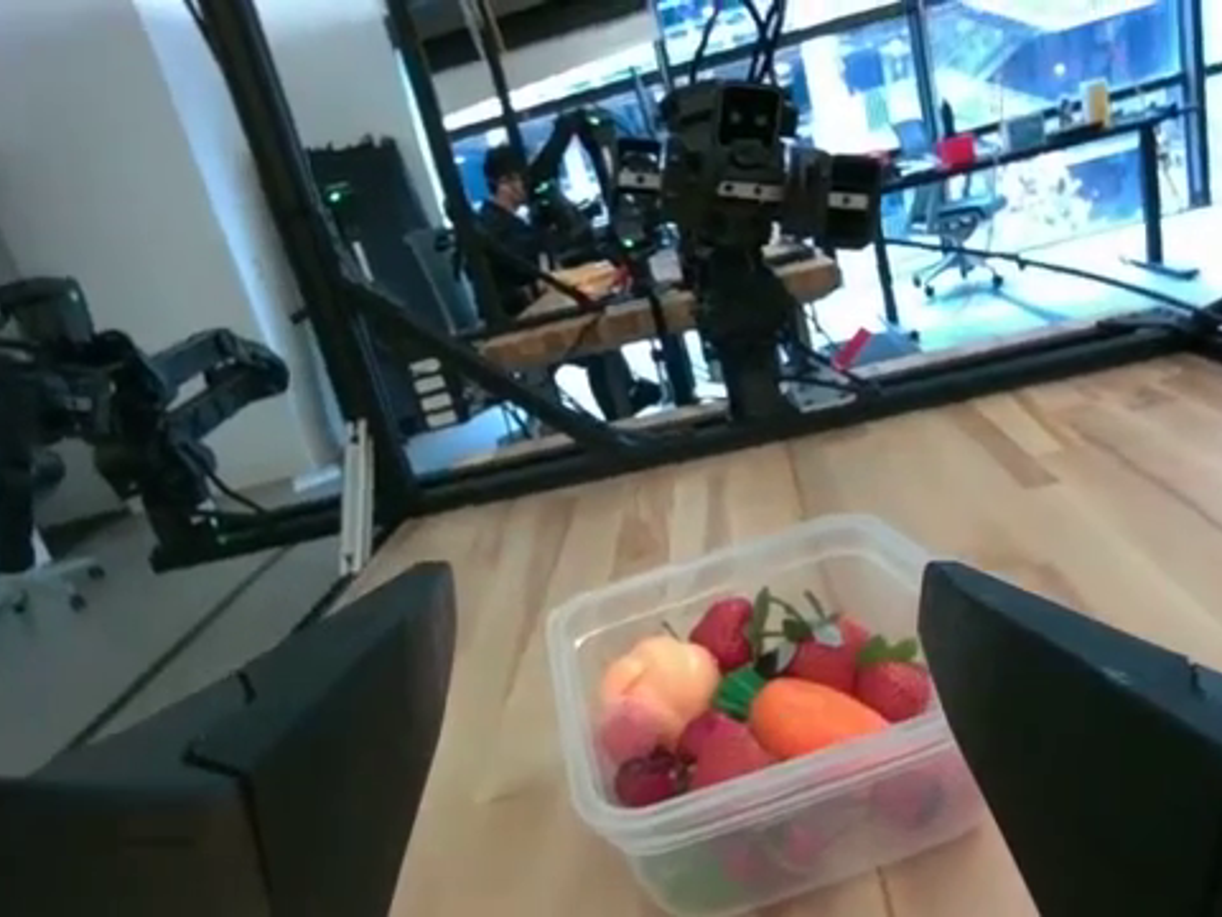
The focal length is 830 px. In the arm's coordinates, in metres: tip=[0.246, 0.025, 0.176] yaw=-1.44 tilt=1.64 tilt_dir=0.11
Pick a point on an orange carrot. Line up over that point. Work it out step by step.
Orange carrot: pixel (813, 719)
Where the gripper would land: below the image
Error right in the image ≈ 0.023 m
Error up in the image ≈ 0.181 m
Image right, in the arm's axes = (cos(yaw), sin(yaw)) = (cos(-1.44), sin(-1.44)) = (0.130, -0.991)
Image up, in the arm's axes = (-sin(yaw), cos(yaw)) = (0.991, 0.130)
Move = error right × image right + error up × image up = 0.023 × (0.130, -0.991) + 0.181 × (0.991, 0.130) = (0.182, 0.001) m
New position = tip + move = (0.246, 0.025) + (0.182, 0.001) = (0.428, 0.026) m
Length of the move = √(0.182² + 0.001²) = 0.182 m
Lined up to begin with (within 0.02 m)? 0.182 ≥ 0.02, so no
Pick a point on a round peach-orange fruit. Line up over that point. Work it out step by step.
Round peach-orange fruit: pixel (658, 686)
Where the gripper would land: below the image
Error right in the image ≈ -0.037 m
Error up in the image ≈ 0.219 m
Image right, in the arm's axes = (cos(yaw), sin(yaw)) = (cos(-1.44), sin(-1.44)) = (0.130, -0.991)
Image up, in the arm's axes = (-sin(yaw), cos(yaw)) = (0.991, 0.130)
Move = error right × image right + error up × image up = -0.037 × (0.130, -0.991) + 0.219 × (0.991, 0.130) = (0.212, 0.065) m
New position = tip + move = (0.246, 0.025) + (0.212, 0.065) = (0.458, 0.090) m
Length of the move = √(0.212² + 0.065²) = 0.222 m
Lined up to begin with (within 0.02 m)? 0.222 ≥ 0.02, so no
